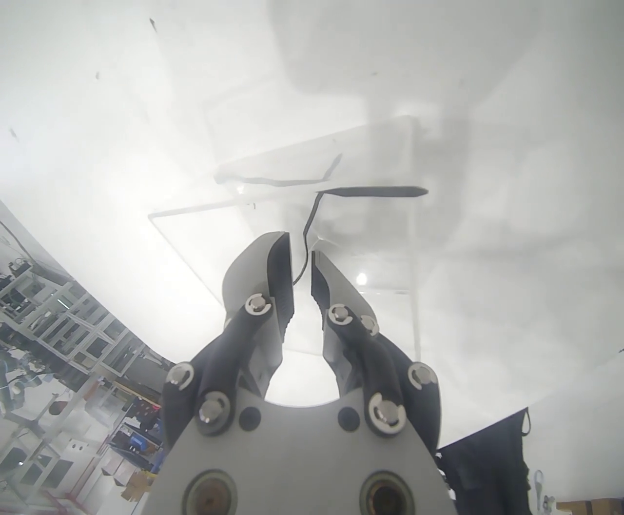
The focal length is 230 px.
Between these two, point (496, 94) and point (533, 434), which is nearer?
point (496, 94)

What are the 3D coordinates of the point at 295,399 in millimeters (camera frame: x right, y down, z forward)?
(-15, 265, 427)

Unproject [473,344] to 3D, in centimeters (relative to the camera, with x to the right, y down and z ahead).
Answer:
(11.0, 5.7, 14.6)

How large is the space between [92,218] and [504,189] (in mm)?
299

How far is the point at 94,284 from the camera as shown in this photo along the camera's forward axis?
34.6cm

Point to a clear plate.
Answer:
[195, 211]

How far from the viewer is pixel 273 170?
0.362ft

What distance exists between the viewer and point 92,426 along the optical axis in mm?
4398

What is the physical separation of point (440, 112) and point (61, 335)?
4.423 metres

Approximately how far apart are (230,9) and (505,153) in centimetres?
10.5

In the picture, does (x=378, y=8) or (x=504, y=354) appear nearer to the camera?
(x=378, y=8)

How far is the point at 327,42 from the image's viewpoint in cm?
7.1

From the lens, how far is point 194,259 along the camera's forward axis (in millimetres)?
194

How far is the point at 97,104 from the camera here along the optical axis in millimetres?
117

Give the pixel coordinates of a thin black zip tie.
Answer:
(370, 190)

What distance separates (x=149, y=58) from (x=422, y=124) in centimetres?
11.4

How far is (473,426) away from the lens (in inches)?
9.26

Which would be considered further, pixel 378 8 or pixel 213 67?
pixel 213 67

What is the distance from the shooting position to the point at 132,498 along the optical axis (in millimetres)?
2807
